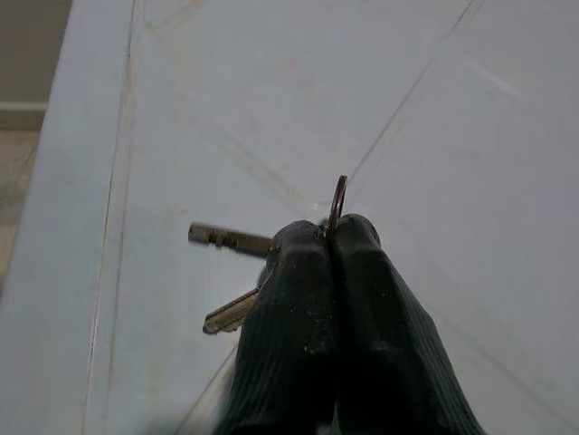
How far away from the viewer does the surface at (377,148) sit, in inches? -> 5.6 inches.
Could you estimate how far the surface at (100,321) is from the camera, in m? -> 0.102 metres.
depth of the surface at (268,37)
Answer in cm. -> 16.9 centimetres.
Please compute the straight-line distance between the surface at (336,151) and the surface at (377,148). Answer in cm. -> 1.7 centimetres.
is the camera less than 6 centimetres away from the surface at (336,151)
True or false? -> False.
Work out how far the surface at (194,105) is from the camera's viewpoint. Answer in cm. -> 14.5 centimetres.
